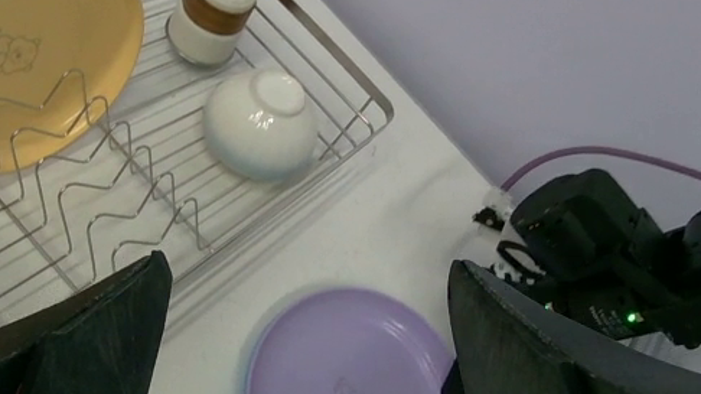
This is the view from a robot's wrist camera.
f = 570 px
[INFO] camera depth of the orange-yellow plate: 15.4 inches
[INFO] estimated depth of the dish rack: 17.5 inches
[INFO] the white bowl at 260,117 width across: 4.3 inches
